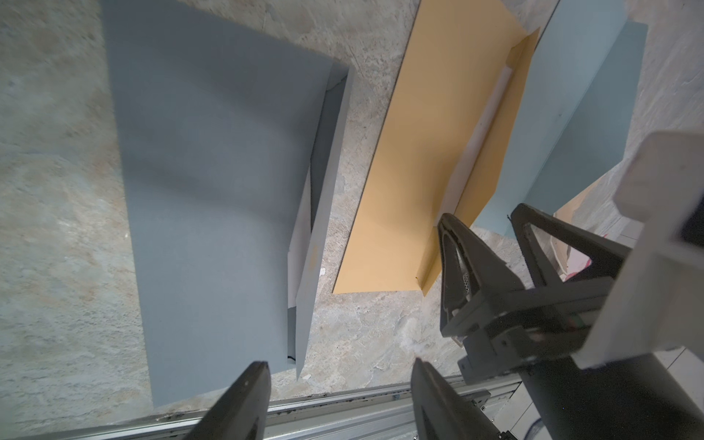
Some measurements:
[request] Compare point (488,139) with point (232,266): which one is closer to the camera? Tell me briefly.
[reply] Going with point (232,266).
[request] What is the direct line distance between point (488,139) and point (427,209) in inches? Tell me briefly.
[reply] Around 2.9 in, point to point.
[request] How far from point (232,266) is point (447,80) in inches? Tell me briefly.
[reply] Around 7.2 in, point to point.
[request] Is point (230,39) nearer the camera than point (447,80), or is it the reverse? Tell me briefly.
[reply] Point (230,39) is nearer the lens.
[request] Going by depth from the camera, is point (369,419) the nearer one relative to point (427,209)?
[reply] No
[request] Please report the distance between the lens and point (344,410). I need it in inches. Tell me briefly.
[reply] About 12.3 in from the camera.
